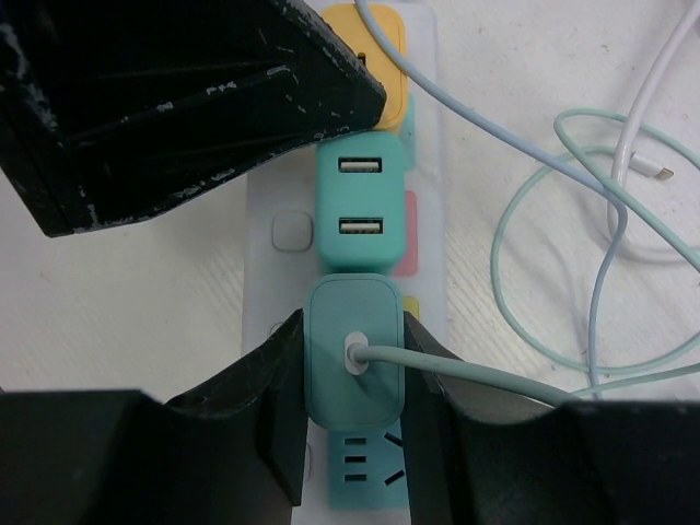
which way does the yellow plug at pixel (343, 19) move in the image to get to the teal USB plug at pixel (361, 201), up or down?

Down.

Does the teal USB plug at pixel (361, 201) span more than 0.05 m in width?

Nope.

